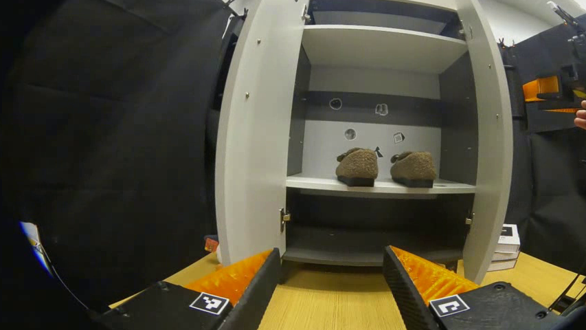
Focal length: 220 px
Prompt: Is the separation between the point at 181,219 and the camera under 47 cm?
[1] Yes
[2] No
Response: [2]

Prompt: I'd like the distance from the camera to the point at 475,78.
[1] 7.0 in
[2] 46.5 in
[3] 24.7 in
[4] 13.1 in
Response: [4]

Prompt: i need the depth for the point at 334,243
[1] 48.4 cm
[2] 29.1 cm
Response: [1]

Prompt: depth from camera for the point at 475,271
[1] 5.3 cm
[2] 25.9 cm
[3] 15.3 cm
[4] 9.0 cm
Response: [2]

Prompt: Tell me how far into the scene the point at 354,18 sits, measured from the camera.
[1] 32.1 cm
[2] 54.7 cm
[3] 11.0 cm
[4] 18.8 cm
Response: [2]

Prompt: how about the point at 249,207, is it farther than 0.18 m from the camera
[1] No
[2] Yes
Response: [2]

